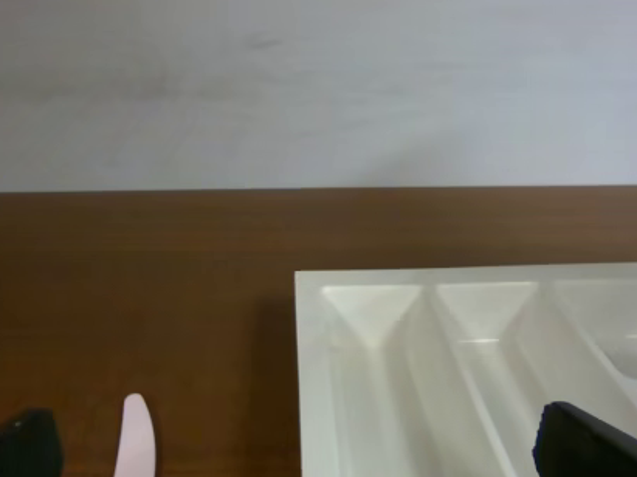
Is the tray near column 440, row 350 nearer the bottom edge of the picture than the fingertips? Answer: no
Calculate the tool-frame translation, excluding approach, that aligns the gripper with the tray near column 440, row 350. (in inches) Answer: 3.4 in to the right, 4.8 in down
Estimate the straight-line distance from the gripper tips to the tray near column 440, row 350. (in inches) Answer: approximately 9.4 in
